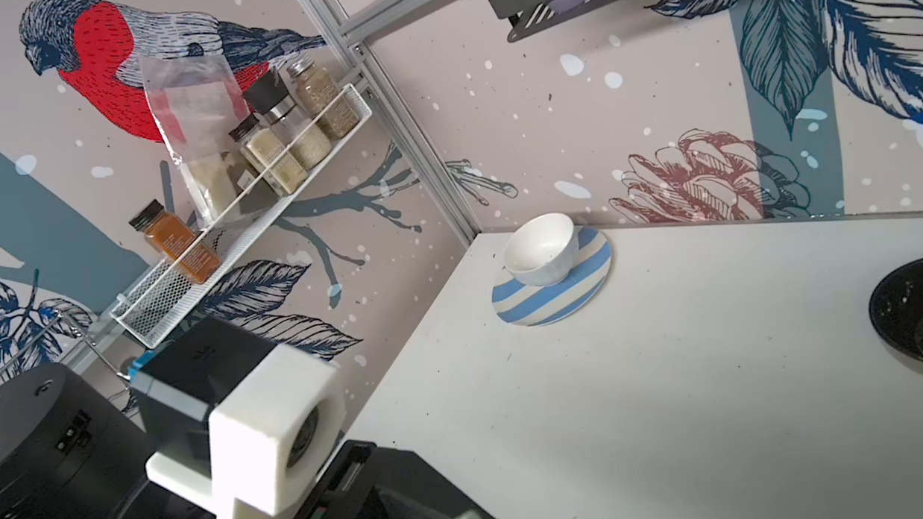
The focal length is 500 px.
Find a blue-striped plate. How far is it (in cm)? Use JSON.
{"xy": [530, 306], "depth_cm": 77.6}
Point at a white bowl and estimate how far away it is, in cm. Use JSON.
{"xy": [540, 238], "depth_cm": 79.6}
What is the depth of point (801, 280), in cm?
56.3
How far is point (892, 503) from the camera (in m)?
0.399
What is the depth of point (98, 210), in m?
0.654
